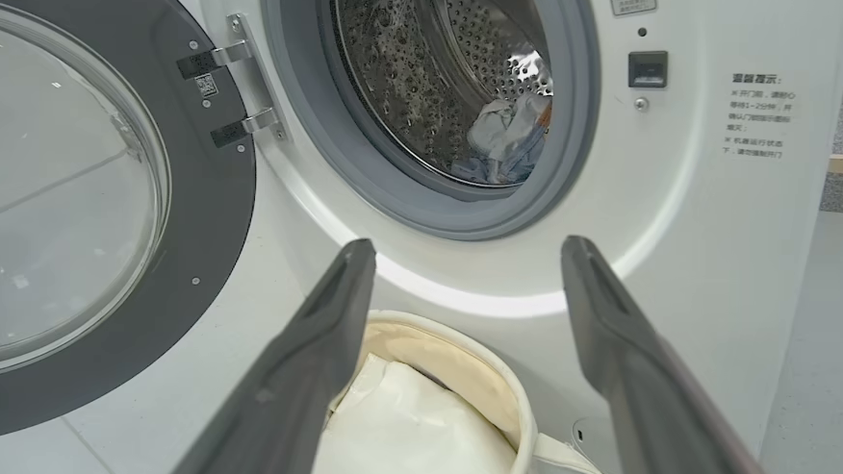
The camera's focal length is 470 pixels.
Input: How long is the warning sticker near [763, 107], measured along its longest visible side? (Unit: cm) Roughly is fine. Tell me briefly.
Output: Roughly 4cm at its longest.
